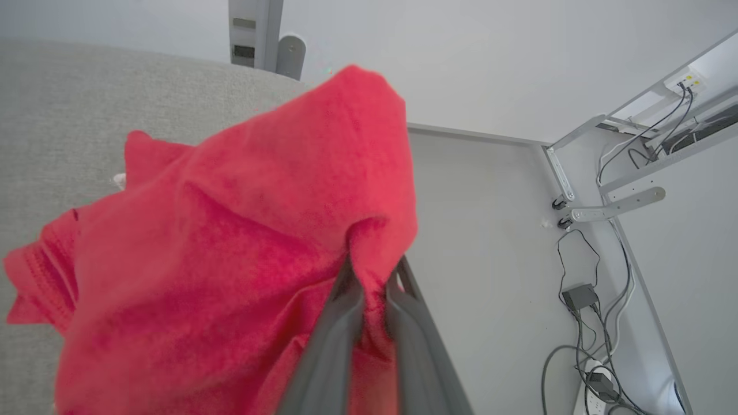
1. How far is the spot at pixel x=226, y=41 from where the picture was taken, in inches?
~15.3 inches
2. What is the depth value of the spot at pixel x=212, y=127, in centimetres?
~26.8 centimetres
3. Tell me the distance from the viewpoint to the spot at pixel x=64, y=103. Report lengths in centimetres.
~22.5 centimetres
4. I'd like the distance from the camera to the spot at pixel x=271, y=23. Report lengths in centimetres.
~45.1 centimetres
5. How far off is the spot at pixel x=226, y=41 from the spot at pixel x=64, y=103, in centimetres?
~22.5 centimetres
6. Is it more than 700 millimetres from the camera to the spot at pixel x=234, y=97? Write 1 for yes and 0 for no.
0
